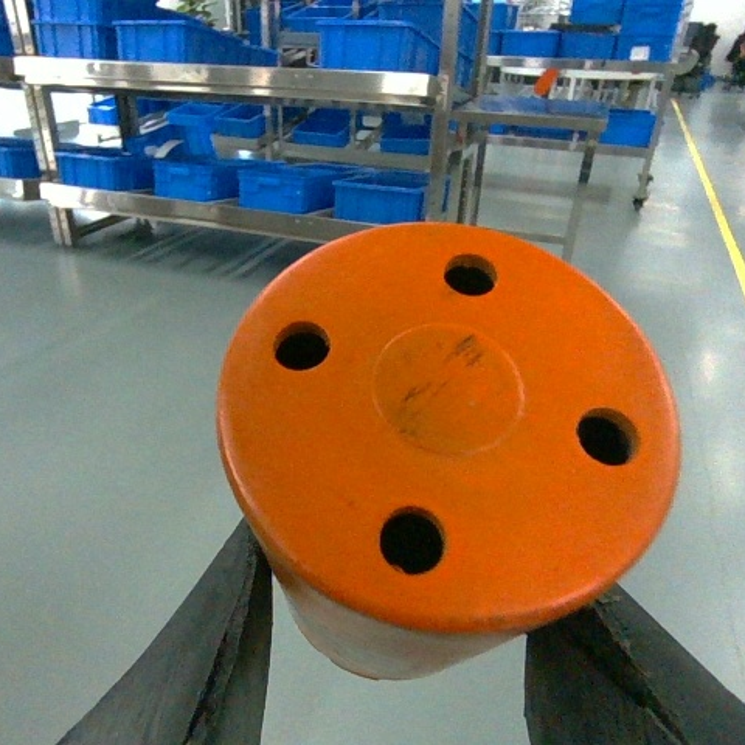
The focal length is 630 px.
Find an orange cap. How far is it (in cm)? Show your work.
Pixel: (444, 441)
Opposite edges: (219, 428), (677, 428)
Span in pixels = 677 - 219 = 458 px
Real span ≈ 4.8 cm
Depth = focal length * real span / span in pixels = 630 * 4.8 / 458 = 6.6 cm
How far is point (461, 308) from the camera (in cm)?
6.6
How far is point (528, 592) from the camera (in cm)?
6.0
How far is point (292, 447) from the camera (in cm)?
6.4
